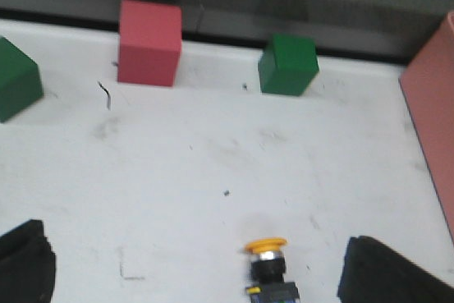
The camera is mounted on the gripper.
<question>The pink bin at x=435, y=80 needs to end up where the larger pink cube at x=149, y=25 is; how far left/right, up/down and forward/back should it go by the camera's axes?</question>
<answer>left 30.5 cm; up 4.0 cm; back 6.2 cm</answer>
<question>Is a gripper opening of 10 cm wide enough to fit around the larger pink cube at x=149, y=25? Yes or no?</question>
<answer>yes</answer>
